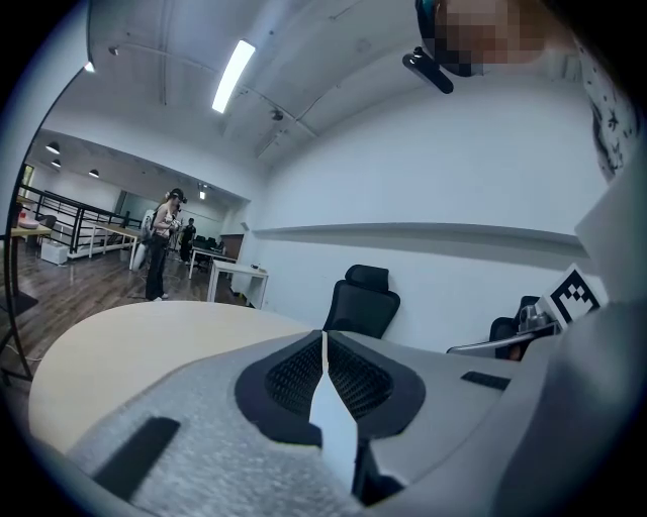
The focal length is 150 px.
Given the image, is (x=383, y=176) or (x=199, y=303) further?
(x=383, y=176)

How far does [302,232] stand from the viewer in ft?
6.417

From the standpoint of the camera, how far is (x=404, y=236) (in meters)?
1.027

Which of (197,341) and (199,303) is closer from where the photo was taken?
(197,341)

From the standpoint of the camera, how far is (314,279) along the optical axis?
160.3 cm

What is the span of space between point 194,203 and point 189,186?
586 mm

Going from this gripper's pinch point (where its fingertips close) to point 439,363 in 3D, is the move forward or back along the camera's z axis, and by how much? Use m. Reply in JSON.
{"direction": "back", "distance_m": 0.056}

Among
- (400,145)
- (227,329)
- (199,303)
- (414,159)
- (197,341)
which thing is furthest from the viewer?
(400,145)

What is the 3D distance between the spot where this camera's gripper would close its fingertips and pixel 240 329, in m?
0.605

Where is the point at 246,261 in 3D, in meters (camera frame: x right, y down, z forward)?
(-1.618, 0.131, 3.032)

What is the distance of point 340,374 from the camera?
8.0 cm

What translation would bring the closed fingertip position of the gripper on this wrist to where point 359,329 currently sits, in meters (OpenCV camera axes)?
(0.241, 0.461, 0.865)

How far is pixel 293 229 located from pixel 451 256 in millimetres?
1710

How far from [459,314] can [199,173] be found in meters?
4.094

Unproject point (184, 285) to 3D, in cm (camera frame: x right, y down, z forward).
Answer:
(-281.5, 62.1, 246.5)

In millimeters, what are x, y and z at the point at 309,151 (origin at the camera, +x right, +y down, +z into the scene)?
(-205, -1608, 2125)

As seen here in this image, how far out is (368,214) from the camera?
3.733ft

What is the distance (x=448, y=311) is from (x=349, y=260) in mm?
849

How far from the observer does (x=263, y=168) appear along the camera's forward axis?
10.530ft

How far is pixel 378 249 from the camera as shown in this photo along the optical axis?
115.9cm

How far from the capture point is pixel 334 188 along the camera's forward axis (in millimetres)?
1506

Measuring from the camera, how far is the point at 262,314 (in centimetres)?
77.5

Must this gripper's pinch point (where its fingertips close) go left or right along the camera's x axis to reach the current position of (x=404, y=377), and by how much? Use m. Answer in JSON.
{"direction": "right", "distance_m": 0.028}

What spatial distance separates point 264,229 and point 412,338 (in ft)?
8.347

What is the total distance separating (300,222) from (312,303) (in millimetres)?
927

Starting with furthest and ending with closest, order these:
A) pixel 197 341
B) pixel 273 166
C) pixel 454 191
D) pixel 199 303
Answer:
pixel 273 166
pixel 454 191
pixel 199 303
pixel 197 341

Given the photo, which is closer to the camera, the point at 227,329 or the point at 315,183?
the point at 227,329
